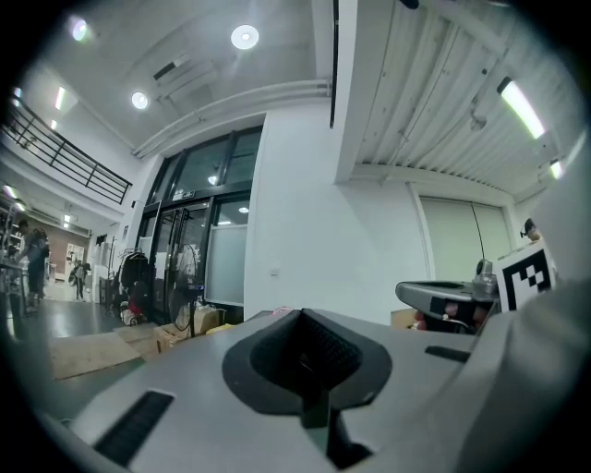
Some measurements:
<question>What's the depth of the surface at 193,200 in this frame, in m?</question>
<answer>~2.329 metres</answer>
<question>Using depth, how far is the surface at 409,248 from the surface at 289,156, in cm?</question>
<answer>~207.6 centimetres</answer>
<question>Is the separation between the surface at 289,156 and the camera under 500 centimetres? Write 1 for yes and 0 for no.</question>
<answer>1</answer>
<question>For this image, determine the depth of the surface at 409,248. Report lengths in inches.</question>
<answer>~56.1 inches</answer>
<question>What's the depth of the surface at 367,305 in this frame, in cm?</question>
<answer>~134.6 centimetres</answer>
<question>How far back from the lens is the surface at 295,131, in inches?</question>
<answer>~81.7 inches</answer>
